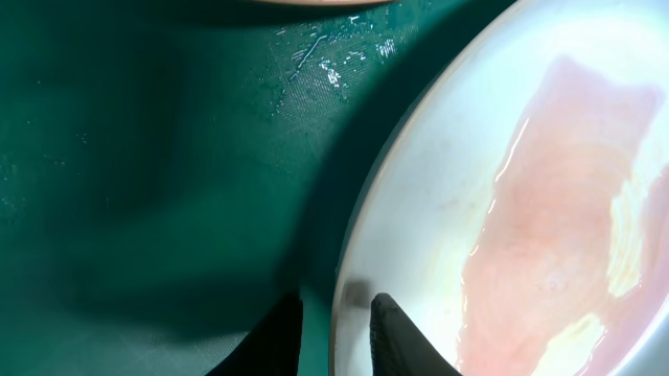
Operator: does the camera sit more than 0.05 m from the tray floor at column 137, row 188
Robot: yes
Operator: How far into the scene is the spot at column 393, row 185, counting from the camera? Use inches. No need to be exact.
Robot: 4 in
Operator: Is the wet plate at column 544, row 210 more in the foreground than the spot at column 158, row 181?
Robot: no
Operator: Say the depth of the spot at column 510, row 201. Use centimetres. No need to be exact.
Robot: 10 cm
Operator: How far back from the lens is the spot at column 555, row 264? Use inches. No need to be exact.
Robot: 5 in
